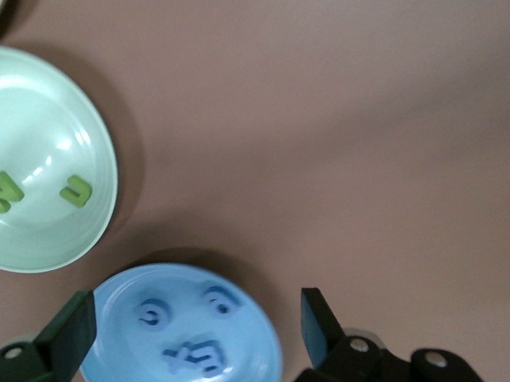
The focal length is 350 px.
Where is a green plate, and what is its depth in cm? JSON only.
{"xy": [6, 110], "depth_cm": 30.3}
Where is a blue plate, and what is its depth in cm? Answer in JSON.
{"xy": [177, 323], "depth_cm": 33.5}
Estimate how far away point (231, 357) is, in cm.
33.6
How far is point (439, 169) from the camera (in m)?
0.278
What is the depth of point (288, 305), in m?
0.322
